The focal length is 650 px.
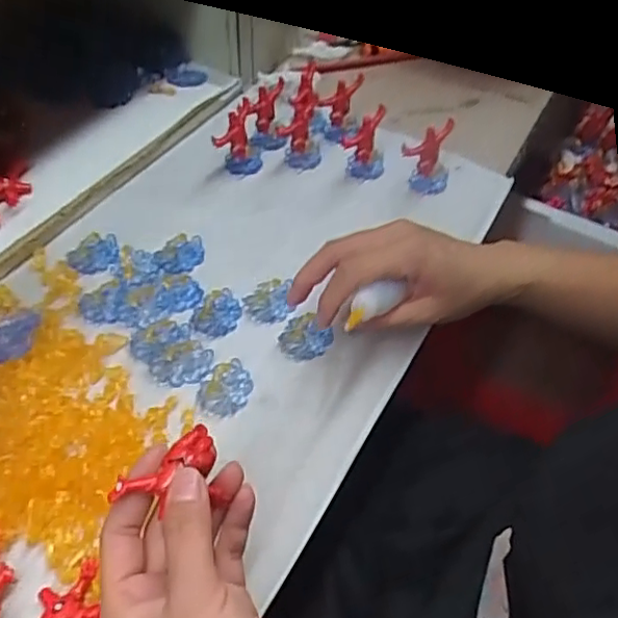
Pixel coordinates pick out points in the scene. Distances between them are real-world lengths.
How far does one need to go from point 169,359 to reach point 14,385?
8.9 centimetres

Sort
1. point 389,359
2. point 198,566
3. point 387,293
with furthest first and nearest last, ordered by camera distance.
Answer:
point 389,359
point 387,293
point 198,566

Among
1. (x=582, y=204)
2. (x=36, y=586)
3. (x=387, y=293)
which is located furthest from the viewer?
(x=582, y=204)

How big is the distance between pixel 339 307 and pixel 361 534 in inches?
6.32

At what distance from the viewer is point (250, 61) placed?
0.550 meters

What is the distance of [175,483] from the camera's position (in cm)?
26.9

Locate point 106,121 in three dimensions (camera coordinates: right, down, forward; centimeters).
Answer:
(-16.1, -14.9, 52.0)

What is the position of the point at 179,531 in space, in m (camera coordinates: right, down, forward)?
(-0.049, 0.085, 0.249)

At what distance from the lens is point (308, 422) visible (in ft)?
1.260

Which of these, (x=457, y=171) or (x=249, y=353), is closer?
(x=249, y=353)

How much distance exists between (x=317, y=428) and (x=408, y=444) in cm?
14.9

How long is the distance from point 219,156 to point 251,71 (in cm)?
9.6

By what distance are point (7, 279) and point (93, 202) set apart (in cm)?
8.3

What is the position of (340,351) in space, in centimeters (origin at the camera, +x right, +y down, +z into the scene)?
(2.0, 2.7, 41.2)

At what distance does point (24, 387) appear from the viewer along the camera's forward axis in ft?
1.247

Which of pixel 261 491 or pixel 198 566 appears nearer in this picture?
pixel 198 566

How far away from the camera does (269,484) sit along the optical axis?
355 mm

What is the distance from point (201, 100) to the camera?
555 millimetres

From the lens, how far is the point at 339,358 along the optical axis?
41.1cm

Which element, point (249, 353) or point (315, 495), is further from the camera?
point (249, 353)

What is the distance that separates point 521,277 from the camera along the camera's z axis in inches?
16.02

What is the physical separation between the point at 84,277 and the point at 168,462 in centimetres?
21.0

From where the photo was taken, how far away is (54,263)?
1.476ft
